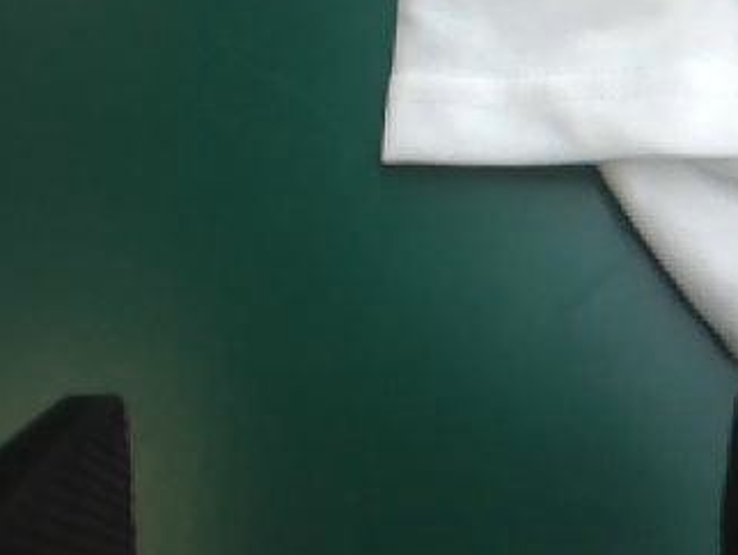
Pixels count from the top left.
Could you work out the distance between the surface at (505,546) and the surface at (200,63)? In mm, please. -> Best guess: 119 millimetres.
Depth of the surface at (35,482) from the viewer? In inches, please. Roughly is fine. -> Close to 4 inches.
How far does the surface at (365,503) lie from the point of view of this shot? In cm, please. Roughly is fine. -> That's 23 centimetres.
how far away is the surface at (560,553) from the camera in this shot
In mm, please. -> Close to 222 millimetres.
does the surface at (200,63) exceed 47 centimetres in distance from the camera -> Nope.
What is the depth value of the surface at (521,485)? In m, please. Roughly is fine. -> It's 0.22 metres away.
